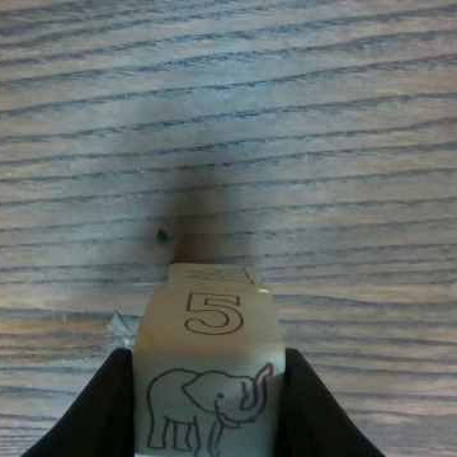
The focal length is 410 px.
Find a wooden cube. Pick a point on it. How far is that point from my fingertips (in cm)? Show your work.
Where the fingertips would meet: at (191, 375), depth ≈ 9.5 cm
Wooden cube: at (210, 348), depth ≈ 8.5 cm
Ahead = object depth − fingertip depth = 8.5 − 9.5 = -1.0 cm
Right of the fingertips ≈ 0.4 cm
Down from the fingertips ≈ -0.9 cm
Distance = √(ahead² + right² + down²) = √((-1.0)² + 0.4² + (-0.9)²) = 1.4 cm
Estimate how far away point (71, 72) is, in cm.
13.9
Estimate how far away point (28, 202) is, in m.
0.144
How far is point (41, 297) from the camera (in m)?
0.149
